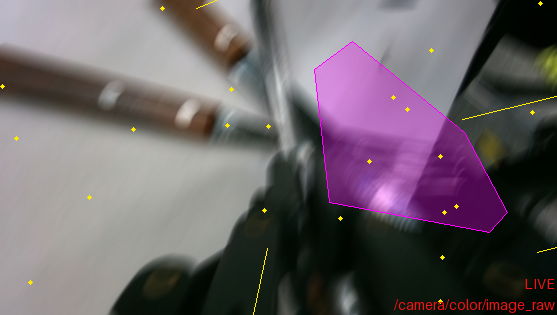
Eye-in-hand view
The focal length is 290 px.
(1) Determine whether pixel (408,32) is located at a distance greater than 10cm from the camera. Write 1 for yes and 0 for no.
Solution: 1
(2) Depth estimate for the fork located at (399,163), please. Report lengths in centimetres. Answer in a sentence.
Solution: The fork located at (399,163) has a depth from the camera of 13.7cm.
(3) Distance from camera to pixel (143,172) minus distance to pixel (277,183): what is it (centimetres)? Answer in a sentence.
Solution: Measured from the camera, pixel (143,172) sits behind pixel (277,183) by 2.5cm.
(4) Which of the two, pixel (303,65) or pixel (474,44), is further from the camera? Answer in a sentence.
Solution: Comparing pixel (303,65) with pixel (474,44), the object at greater depth is pixel (474,44).
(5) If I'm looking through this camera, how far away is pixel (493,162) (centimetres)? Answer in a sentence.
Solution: Measured from the camera, pixel (493,162) is 96.5cm away.
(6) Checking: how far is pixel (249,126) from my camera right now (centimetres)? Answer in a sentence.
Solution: The z-distance from the camera to pixel (249,126) is 11.6cm.
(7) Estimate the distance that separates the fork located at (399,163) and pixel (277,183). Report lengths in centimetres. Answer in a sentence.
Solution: The distance of the fork located at (399,163) from pixel (277,183) is about 7.9cm.
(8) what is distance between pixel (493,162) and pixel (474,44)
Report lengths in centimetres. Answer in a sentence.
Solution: Measured point to point, pixel (493,162) and pixel (474,44) are 100.7cm apart.
